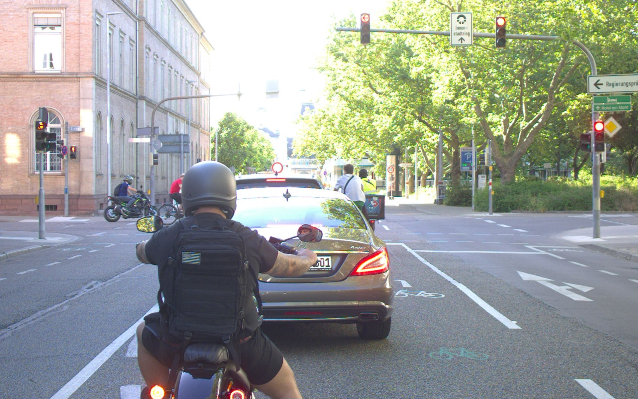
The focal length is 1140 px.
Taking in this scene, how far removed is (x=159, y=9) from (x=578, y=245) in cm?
4026

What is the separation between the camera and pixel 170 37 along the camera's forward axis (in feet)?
221

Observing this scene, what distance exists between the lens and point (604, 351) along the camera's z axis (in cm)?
1035

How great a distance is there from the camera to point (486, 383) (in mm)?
8590

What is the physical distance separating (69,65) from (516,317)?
3897cm

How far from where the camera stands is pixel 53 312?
13770 mm

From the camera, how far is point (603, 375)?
9.04m

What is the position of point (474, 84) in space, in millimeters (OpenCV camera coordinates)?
(7875, -5491, 57003)

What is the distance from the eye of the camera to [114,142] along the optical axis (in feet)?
168

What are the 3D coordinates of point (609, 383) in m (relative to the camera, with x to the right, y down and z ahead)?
(2.28, 1.45, 8.86)

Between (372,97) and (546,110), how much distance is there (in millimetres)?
13880

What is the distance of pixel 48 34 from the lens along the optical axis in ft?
159

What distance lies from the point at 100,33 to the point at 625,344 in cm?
4019

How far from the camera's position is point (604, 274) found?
63.7 feet

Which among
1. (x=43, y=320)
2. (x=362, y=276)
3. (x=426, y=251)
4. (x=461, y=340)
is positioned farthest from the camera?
(x=426, y=251)

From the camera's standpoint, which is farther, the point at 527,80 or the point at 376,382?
the point at 527,80

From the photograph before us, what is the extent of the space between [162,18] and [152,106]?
6415 millimetres

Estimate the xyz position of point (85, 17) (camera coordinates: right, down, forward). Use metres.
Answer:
(-9.82, -7.50, 48.28)

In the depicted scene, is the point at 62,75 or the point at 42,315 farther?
the point at 62,75

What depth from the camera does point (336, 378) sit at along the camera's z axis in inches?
346

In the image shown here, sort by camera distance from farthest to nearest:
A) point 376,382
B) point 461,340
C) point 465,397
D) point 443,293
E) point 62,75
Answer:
1. point 62,75
2. point 443,293
3. point 461,340
4. point 376,382
5. point 465,397

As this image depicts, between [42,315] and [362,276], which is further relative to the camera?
[42,315]

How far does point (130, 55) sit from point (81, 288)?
3993 centimetres
